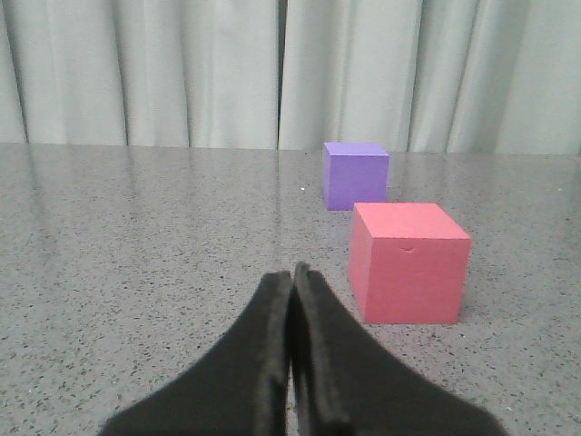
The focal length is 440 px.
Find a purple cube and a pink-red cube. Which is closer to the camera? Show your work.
Purple cube: pixel (354, 167), depth ≈ 45.4 cm
Pink-red cube: pixel (408, 250), depth ≈ 26.5 cm
Depths: 26.5 < 45.4
Closer to the camera: pink-red cube
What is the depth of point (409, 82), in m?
0.692
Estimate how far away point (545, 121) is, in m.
0.733
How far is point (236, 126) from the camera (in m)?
0.715
